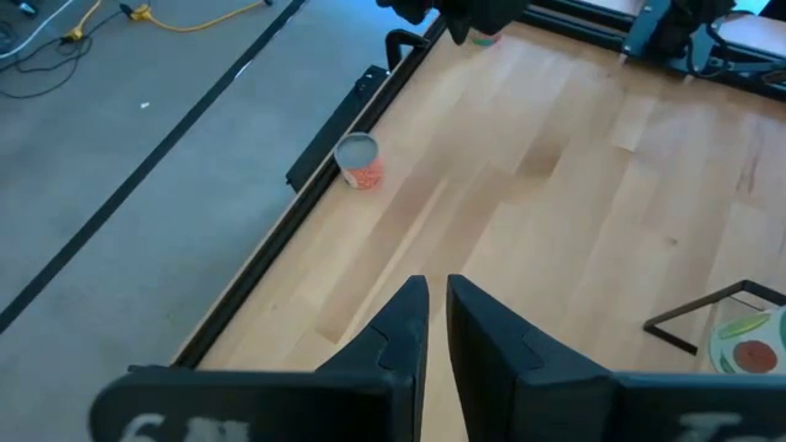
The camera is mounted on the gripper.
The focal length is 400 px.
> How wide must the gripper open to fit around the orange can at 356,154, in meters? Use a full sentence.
The breadth of the orange can at 356,154 is about 0.06m.
